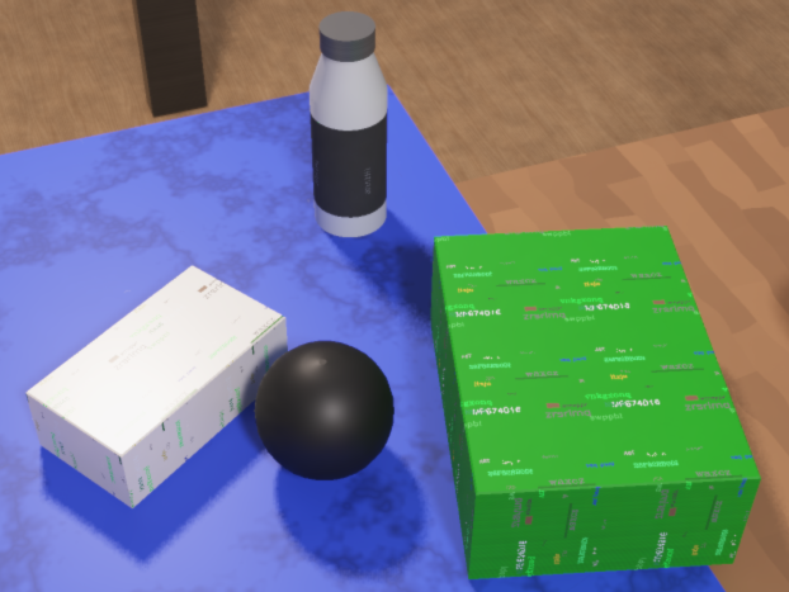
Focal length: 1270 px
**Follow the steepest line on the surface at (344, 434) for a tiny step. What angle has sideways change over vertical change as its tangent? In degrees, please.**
27

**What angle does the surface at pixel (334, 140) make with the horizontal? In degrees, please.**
90

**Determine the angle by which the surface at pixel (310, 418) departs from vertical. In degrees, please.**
40

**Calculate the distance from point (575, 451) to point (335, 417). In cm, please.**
10.8

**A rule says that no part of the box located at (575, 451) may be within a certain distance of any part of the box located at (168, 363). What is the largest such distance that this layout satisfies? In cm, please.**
7.8

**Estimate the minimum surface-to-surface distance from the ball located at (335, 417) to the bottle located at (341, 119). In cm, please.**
13.3

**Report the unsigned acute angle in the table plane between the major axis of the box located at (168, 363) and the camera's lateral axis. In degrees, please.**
53

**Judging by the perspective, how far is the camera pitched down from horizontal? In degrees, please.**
43

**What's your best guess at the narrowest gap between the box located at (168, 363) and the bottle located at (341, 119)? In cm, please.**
10.0

